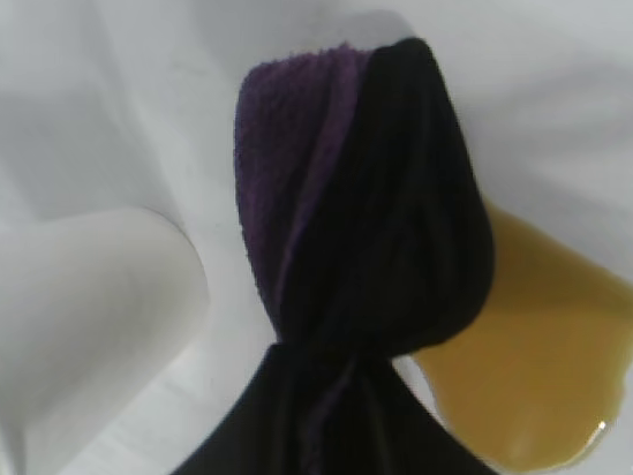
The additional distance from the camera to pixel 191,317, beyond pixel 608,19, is 5.1 cm.
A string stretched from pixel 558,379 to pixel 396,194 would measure 7.6 cm.
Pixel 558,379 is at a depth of 15.4 cm.
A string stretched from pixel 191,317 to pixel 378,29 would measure 9.9 cm.
